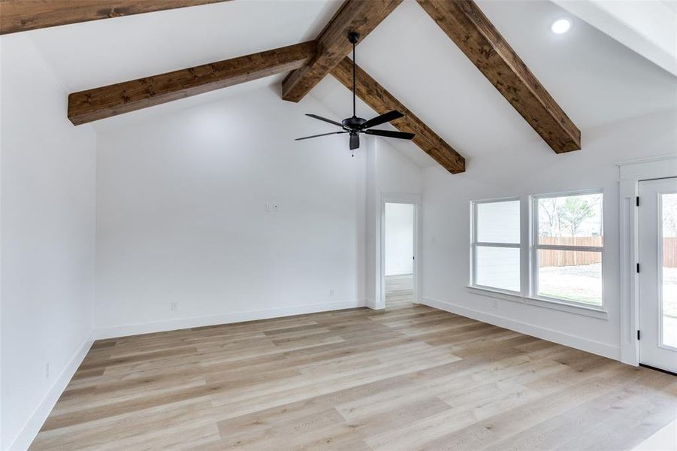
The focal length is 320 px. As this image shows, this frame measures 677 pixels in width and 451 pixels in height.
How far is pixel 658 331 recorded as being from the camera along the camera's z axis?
11.1 ft

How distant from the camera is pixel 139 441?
2271 mm

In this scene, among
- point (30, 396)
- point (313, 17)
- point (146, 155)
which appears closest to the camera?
point (30, 396)

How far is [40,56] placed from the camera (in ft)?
7.91

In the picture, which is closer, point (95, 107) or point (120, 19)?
point (120, 19)

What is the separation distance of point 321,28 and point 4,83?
3156 mm

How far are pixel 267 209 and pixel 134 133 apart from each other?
214 centimetres

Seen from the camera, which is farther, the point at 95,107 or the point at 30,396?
the point at 95,107

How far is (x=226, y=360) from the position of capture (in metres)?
3.68

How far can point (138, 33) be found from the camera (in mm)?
2582

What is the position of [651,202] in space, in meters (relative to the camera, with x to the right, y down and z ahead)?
(3.37, -0.25, 3.44)

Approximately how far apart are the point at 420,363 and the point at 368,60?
159 inches

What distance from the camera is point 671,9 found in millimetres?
2506

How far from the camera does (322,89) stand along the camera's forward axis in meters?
5.49

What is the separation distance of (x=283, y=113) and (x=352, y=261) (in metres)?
2.94

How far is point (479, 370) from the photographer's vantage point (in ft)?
11.2

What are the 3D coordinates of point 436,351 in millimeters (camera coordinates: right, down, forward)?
(1218, 1558, 3951)

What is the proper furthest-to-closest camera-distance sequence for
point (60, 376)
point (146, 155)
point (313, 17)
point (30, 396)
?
point (146, 155) > point (313, 17) > point (60, 376) > point (30, 396)

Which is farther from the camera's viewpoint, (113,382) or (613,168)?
(613,168)

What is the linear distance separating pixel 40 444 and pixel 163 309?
2.49 metres

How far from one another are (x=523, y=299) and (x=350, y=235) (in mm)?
2979

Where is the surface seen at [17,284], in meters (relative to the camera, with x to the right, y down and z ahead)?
(-2.11, 0.39, 2.10)

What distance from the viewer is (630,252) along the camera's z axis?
140 inches
